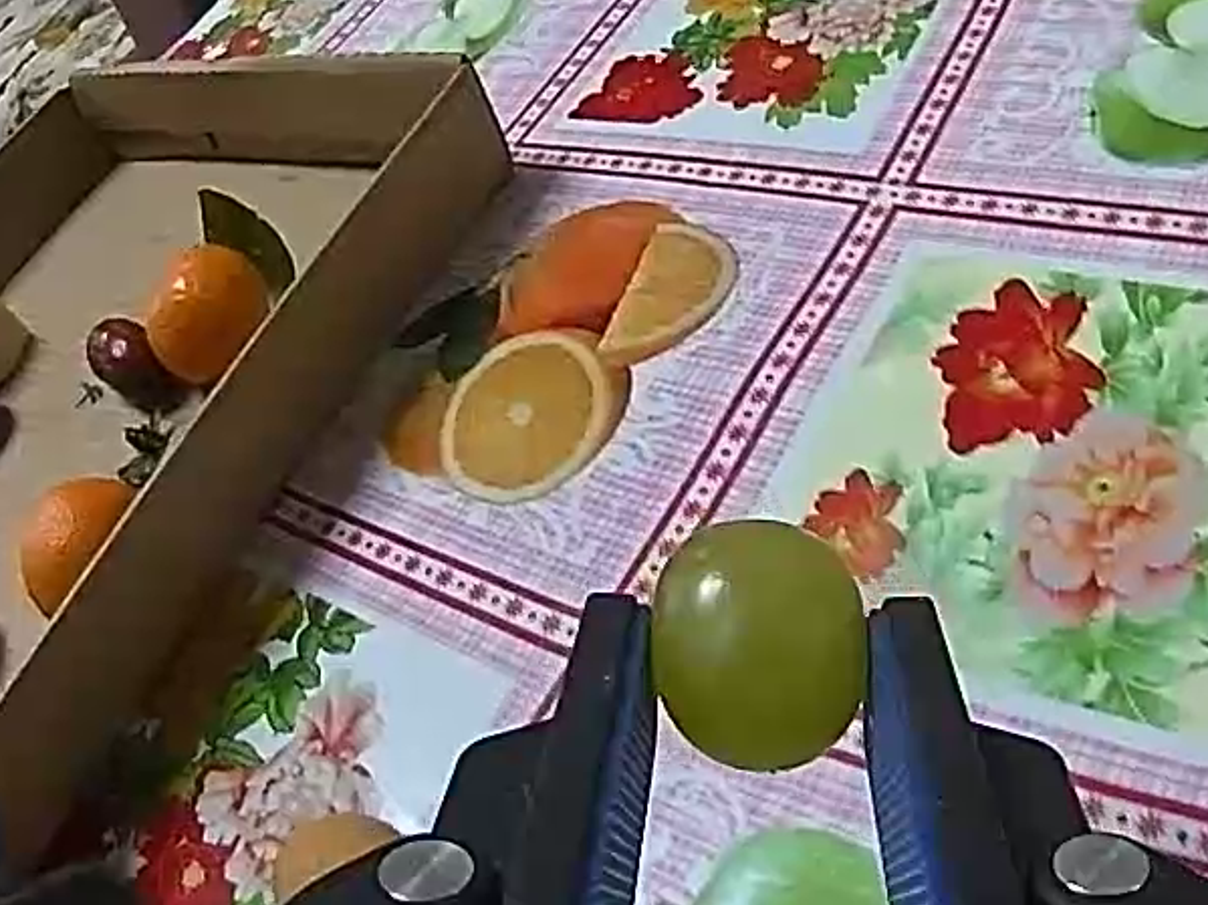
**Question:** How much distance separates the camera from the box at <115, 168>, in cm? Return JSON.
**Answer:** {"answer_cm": 41.6}

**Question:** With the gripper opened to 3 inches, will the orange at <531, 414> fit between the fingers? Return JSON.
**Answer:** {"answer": true}

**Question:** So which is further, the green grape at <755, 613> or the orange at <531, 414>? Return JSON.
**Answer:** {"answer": "orange"}

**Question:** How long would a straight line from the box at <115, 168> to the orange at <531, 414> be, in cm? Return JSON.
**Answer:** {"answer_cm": 25.4}

